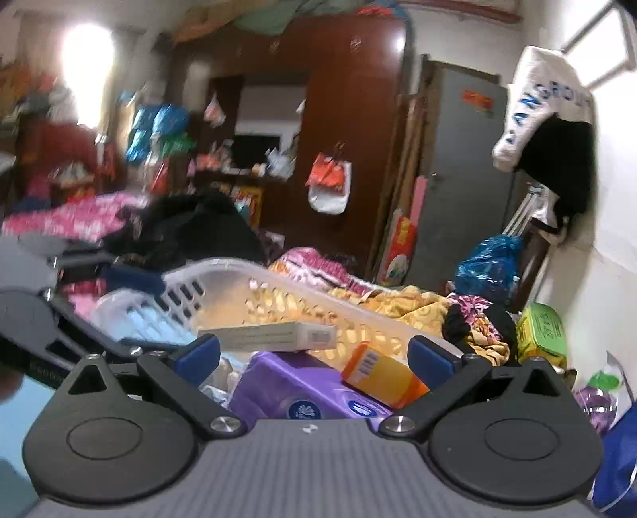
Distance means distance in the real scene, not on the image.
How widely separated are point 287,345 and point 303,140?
2416mm

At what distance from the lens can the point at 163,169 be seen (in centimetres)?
254.9

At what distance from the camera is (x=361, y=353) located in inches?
9.08

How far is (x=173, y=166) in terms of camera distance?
264.3 cm

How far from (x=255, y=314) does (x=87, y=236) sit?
131.5 centimetres

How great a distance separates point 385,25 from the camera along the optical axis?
5.835ft

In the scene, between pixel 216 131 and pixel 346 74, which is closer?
pixel 346 74

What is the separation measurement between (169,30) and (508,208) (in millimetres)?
4342

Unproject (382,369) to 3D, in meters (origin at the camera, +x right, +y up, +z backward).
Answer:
(0.054, -0.082, -0.223)

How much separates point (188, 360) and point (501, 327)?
1.14 meters

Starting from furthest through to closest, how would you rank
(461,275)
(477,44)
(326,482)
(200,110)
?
(200,110)
(477,44)
(461,275)
(326,482)

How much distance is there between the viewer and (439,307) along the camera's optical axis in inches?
41.61

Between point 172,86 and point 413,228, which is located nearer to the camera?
point 413,228

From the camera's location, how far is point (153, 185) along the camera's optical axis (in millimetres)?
2547

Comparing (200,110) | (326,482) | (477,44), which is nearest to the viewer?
(326,482)

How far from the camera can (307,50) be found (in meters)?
2.09

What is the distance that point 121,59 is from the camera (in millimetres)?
2306

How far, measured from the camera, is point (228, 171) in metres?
2.78

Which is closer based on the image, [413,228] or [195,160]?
[413,228]

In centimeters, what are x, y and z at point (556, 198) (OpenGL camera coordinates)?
(96.5, 27.3, -87.0)

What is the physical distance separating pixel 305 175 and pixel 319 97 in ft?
2.27

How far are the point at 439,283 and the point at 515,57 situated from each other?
2.40 m

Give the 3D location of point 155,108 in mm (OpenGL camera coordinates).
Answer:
(-1753, 1738, -2587)
